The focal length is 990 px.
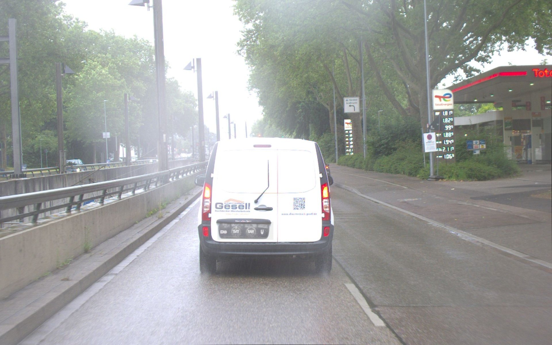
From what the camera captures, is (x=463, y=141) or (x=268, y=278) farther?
(x=463, y=141)

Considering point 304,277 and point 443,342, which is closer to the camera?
point 443,342

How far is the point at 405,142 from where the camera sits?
209ft

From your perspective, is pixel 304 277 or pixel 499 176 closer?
pixel 304 277

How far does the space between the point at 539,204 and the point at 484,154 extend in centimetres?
2223

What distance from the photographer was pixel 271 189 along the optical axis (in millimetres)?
11972

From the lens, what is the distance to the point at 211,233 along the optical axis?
39.3 feet

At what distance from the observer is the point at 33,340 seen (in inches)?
328

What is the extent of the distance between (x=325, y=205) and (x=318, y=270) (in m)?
0.85

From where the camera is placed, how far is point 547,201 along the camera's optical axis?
27.4 metres

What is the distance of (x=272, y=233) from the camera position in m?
11.9

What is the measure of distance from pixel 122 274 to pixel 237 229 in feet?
6.95

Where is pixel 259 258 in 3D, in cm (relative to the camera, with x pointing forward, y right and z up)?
(1194, -18, -108)

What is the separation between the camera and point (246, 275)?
12.0 m

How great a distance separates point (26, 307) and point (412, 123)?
5586cm

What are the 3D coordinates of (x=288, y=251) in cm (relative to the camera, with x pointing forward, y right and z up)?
(1198, 17, -100)

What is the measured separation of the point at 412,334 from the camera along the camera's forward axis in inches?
346

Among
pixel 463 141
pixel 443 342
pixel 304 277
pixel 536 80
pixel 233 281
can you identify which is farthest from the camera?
pixel 536 80

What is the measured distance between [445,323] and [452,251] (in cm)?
747

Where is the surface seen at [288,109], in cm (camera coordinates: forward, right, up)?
(1197, 17, 72)

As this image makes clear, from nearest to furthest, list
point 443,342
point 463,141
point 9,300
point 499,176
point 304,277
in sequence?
point 443,342
point 9,300
point 304,277
point 499,176
point 463,141

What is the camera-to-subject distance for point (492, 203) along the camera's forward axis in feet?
91.2

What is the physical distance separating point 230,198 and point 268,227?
1.89 feet
